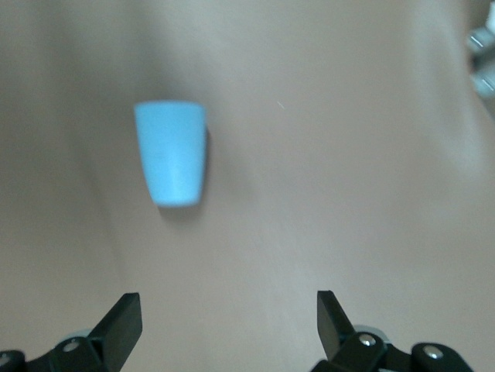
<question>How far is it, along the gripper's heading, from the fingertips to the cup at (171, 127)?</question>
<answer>Approximately 5.6 inches</answer>
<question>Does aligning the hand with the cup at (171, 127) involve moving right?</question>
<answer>Nope</answer>
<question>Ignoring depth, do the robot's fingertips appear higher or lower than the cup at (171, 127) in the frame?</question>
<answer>Lower</answer>
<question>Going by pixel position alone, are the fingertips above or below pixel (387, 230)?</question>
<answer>Below</answer>
